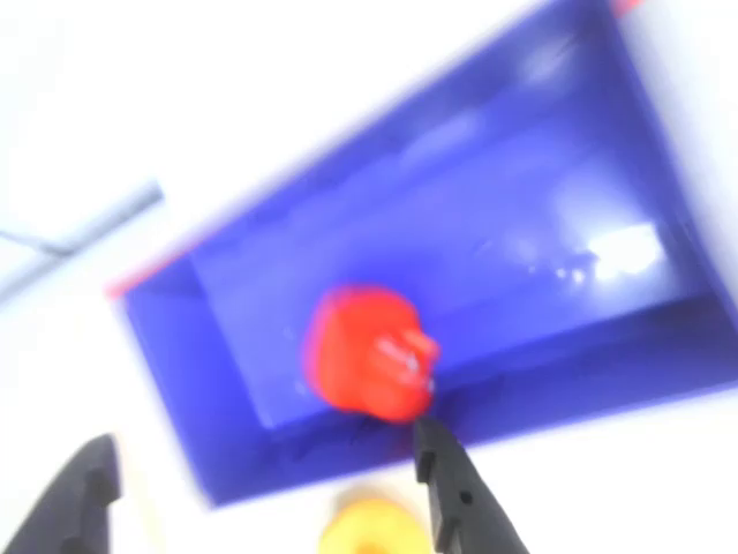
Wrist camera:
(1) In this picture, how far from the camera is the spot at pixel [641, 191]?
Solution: 0.166 metres
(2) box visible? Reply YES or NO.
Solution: YES
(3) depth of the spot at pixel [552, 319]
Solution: 0.179 metres
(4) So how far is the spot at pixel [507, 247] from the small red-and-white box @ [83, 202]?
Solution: no small red-and-white box visible
